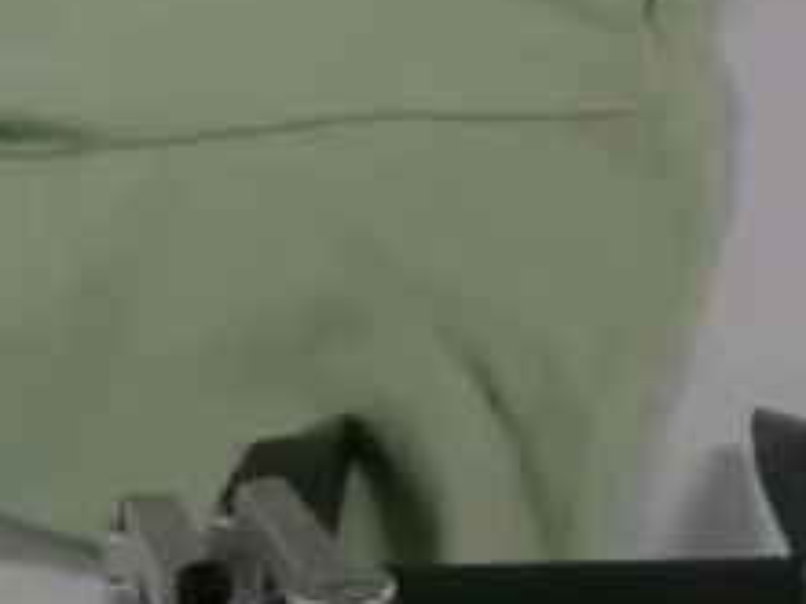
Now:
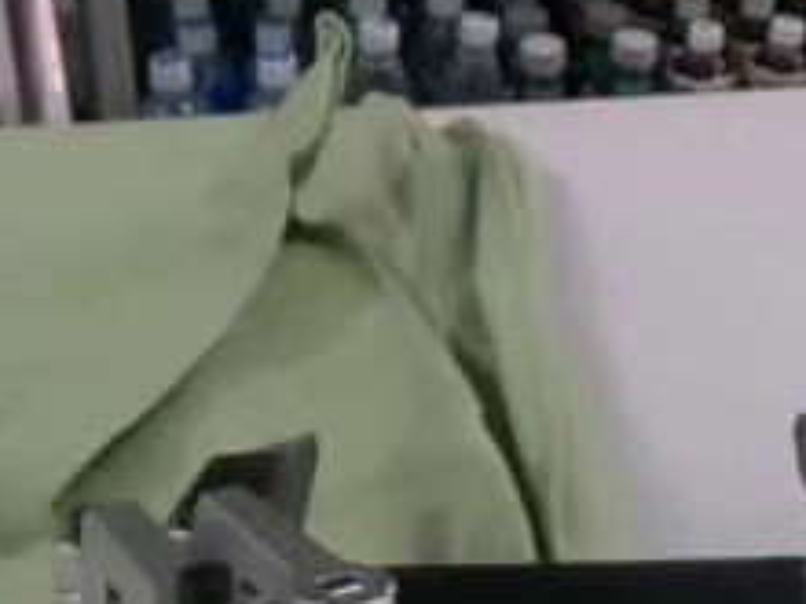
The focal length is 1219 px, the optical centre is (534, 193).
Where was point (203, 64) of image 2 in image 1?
out of view
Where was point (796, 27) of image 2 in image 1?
out of view
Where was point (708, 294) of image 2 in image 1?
out of view
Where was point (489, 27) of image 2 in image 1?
out of view
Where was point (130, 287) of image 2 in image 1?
out of view
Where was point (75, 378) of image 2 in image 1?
out of view
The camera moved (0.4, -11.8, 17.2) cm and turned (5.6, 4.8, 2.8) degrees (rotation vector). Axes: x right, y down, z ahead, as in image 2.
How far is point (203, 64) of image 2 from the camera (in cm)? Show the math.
Match in image 1: out of view, so can't triangulate
Estimated depth ≈ 99.2 cm
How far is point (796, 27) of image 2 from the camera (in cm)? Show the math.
Match in image 1: out of view, so can't triangulate
Estimated depth ≈ 104.5 cm
